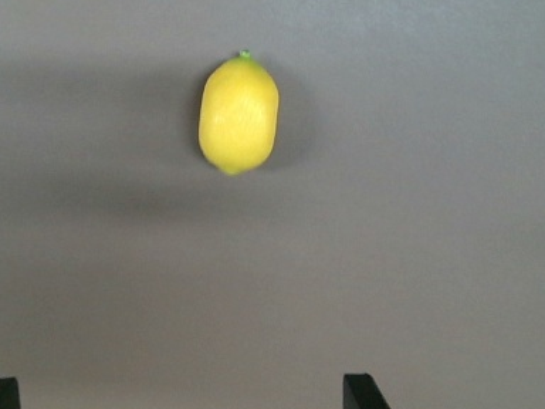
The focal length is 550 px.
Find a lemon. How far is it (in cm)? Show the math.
Location: (239, 108)
Opposite edges: (233, 174), (245, 51)
Span in pixels = √((245 - 233)² + (174 - 51)²) = 124 px
Real span ≈ 9.2 cm
Depth = focal length · real span / span in pixels = 550 · 9.2 / 124 = 40.8 cm
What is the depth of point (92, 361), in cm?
52.2
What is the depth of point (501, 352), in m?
0.49
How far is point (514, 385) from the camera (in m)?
0.49
